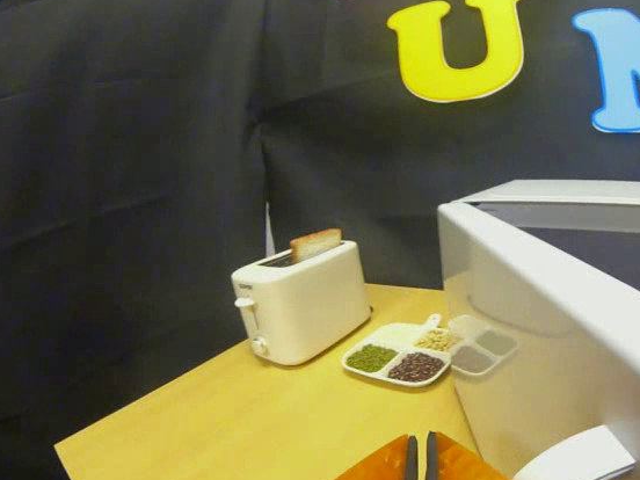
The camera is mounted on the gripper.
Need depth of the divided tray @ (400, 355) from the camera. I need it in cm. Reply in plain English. The distance between the lens and the divided tray @ (400, 355) is 51.4 cm.
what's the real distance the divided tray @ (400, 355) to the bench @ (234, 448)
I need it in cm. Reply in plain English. The distance separating the divided tray @ (400, 355) and the bench @ (234, 448) is roughly 27.8 cm.
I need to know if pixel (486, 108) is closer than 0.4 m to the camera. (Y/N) N
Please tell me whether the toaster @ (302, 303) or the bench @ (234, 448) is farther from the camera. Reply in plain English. Of the toaster @ (302, 303) and the bench @ (234, 448), the more remote from the camera is the toaster.
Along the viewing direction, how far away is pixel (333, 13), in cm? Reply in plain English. The distance from the camera to pixel (333, 13) is 83.2 cm.
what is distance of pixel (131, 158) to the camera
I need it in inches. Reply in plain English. Measured from the camera, pixel (131, 158) is 31.5 in away.
